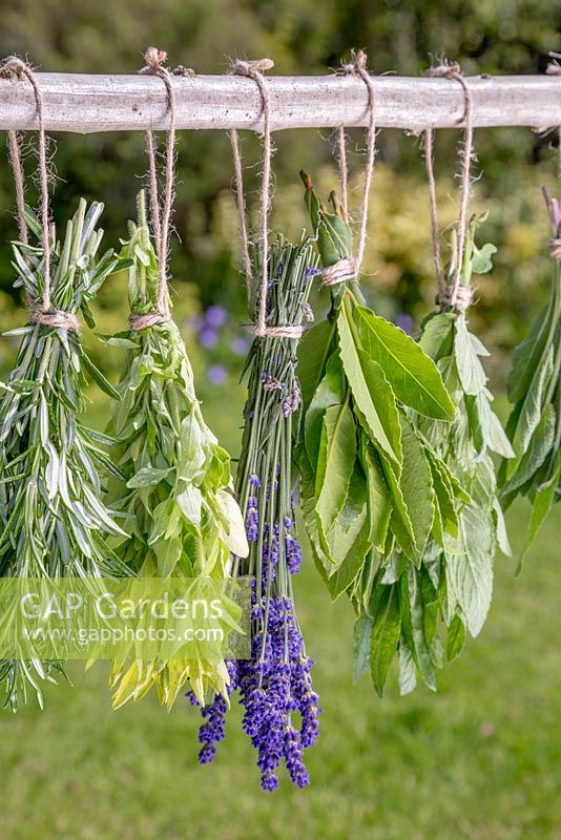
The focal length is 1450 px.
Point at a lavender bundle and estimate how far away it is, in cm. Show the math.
Location: (271, 540)
Edge pixels: (267, 788), (279, 237)
Size in the image = √((279 - 267)² + (788 - 237)²) = 551 px
Actual size ≈ 29.6 cm
Distance from the camera = focal length × actual size / size in the image = 1450 × 29.6 / 551 = 77.9 cm
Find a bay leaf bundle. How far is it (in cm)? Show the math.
Location: (370, 461)
Edge pixels: (307, 180), (382, 684)
Size in the image = √((382 - 307)² + (684 - 180)²) = 510 px
Actual size ≈ 27.5 cm
Distance from the camera = focal length × actual size / size in the image = 1450 × 27.5 / 510 = 78.2 cm
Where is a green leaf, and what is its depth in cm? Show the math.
Location: (334, 469)
Edge pixels: (332, 562), (343, 404)
Size in the image = √((343 - 332)² + (562 - 404)²) = 158 px
Actual size ≈ 8.4 cm
Distance from the camera = focal length × actual size / size in the image = 1450 × 8.4 / 158 = 77.1 cm
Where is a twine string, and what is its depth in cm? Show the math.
Location: (156, 200)
Edge pixels: (156, 323), (162, 50)
Size in the image = √((162 - 156)² + (323 - 50)²) = 273 px
Actual size ≈ 14.0 cm
Distance from the camera = focal length × actual size / size in the image = 1450 × 14.0 / 273 = 74.4 cm
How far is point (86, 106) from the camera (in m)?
0.731
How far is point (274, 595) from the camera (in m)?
0.787
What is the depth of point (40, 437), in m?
0.729
